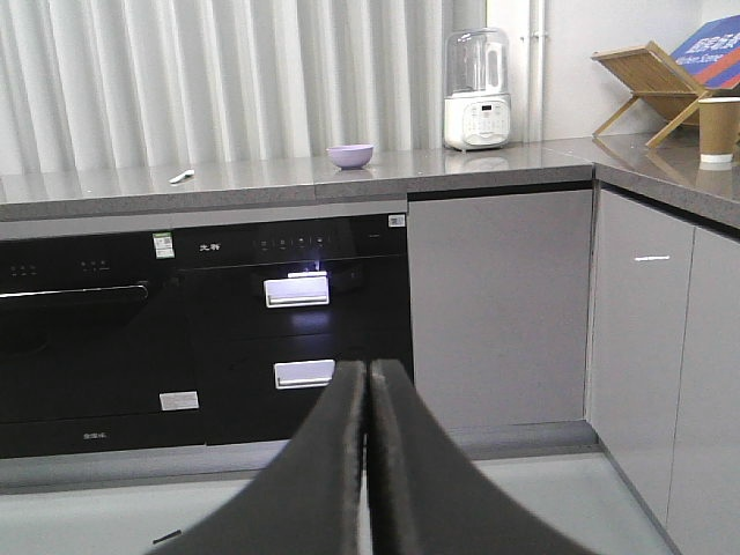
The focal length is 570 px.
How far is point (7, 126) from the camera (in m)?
1.98
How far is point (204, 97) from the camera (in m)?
1.97
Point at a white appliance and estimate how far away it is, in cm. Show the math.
Position in the image: (476, 89)
Opposite edges: (477, 30), (477, 148)
Apparent span = 148 - 30 = 118 px
Physical span ~ 35.4 cm
Distance = focal length * physical span / apparent span = 570 * 35.4 / 118 = 171.0 cm
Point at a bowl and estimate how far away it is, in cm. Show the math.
Position in the image: (350, 156)
Opposite edges: (329, 158), (371, 154)
Apparent span = sqrt((371 - 329)**2 + (158 - 154)**2) = 42 px
Physical span ~ 11.4 cm
Distance = focal length * physical span / apparent span = 570 * 11.4 / 42 = 154.7 cm
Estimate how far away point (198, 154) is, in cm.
199.7
